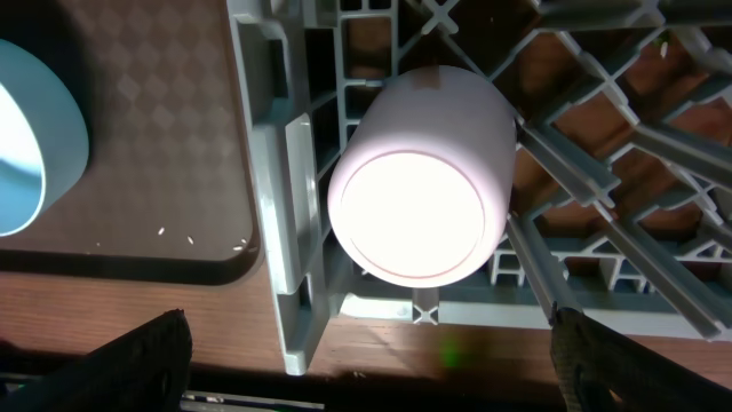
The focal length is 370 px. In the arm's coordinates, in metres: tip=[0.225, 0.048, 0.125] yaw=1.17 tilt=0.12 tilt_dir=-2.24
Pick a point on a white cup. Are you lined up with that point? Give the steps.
White cup: pixel (423, 177)
Going straight down, the gripper lands at: (374, 265)
Error right in the image ~ 0.014 m
Error up in the image ~ 0.033 m
Image right, in the arm's axes = (cos(yaw), sin(yaw)) = (cos(1.17), sin(1.17)) = (0.390, 0.921)
Image up, in the arm's axes = (-sin(yaw), cos(yaw)) = (-0.921, 0.390)
Move = error right * image right + error up * image up = 0.014 * (0.390, 0.921) + 0.033 * (-0.921, 0.390) = (-0.025, 0.026) m
New position = tip + move = (0.225, 0.048) + (-0.025, 0.026) = (0.200, 0.074) m
Length of the move = sqrt((-0.025)**2 + 0.026**2) = 0.036 m
Lined up (within 0.02 m)? 0.036 >= 0.02, so no
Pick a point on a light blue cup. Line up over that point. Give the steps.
Light blue cup: pixel (44, 137)
Going straight down, the gripper lands at: (374, 265)
Error right in the image ~ -0.179 m
Error up in the image ~ 0.026 m
Image right, in the arm's axes = (cos(yaw), sin(yaw)) = (cos(1.17), sin(1.17)) = (0.390, 0.921)
Image up, in the arm's axes = (-sin(yaw), cos(yaw)) = (-0.921, 0.390)
Move = error right * image right + error up * image up = -0.179 * (0.390, 0.921) + 0.026 * (-0.921, 0.390) = (-0.094, -0.155) m
New position = tip + move = (0.225, 0.048) + (-0.094, -0.155) = (0.131, -0.107) m
Length of the move = sqrt((-0.094)**2 + (-0.155)**2) = 0.181 m
Lined up before the move (within 0.02 m)? 0.181 >= 0.02, so no
